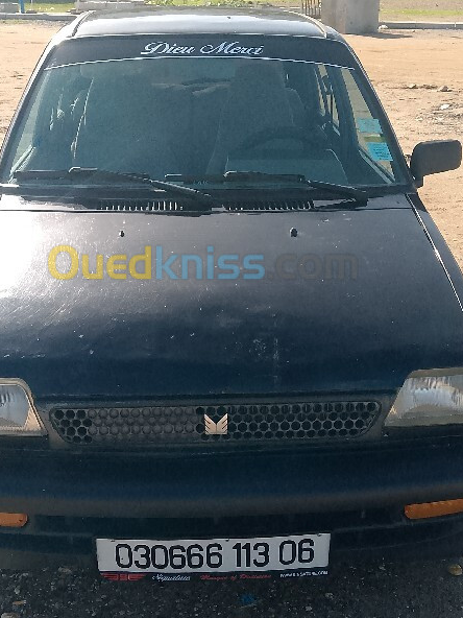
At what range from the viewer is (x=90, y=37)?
3.83 m

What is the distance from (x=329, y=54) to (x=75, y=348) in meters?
2.01

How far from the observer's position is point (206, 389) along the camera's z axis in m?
2.44

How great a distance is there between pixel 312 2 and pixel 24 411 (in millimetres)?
30246

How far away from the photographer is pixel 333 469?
8.06 feet

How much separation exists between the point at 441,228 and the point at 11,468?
4.98 m

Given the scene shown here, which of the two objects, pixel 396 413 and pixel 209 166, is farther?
pixel 209 166

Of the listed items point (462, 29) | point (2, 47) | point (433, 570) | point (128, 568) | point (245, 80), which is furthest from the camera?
point (462, 29)

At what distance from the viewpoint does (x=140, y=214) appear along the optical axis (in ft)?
10.3

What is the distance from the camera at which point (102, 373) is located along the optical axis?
8.06 ft

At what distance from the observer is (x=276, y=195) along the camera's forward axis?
3275 mm

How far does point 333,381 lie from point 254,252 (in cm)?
61

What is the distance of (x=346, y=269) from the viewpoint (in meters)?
2.85

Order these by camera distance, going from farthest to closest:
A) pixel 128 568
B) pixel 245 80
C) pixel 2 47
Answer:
pixel 2 47 → pixel 245 80 → pixel 128 568

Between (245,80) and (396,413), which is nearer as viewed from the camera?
(396,413)

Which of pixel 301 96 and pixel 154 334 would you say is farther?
pixel 301 96

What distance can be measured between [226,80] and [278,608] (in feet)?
6.74

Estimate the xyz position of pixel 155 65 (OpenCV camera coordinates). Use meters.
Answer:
(-0.32, -1.04, 3.70)

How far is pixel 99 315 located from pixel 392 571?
1.36m

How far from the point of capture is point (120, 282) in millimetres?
2751

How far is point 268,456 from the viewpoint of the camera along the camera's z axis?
97.7 inches

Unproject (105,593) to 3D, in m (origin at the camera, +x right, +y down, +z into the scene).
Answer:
(-0.41, 0.93, 2.94)

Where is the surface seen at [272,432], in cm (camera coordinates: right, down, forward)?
(11, 34, 249)
